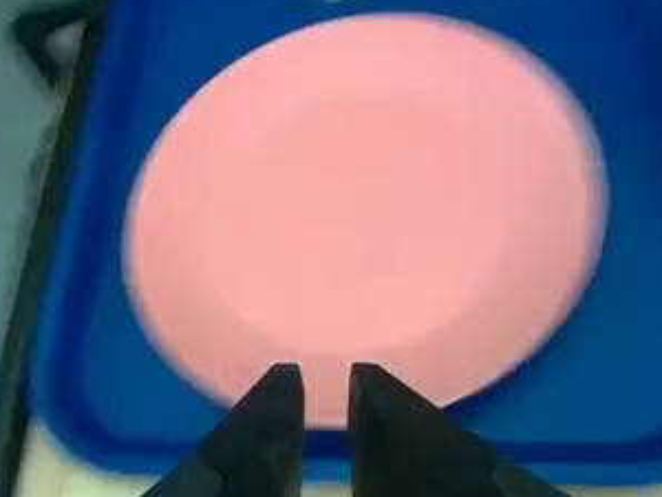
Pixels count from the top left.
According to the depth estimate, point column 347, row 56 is 453 mm from the camera.
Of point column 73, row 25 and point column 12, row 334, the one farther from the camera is point column 73, row 25.
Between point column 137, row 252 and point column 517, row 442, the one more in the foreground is point column 517, row 442.
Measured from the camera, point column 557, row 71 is 436 mm away.
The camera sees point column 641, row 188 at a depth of 390 mm.
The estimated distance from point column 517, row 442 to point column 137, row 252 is 225 mm.
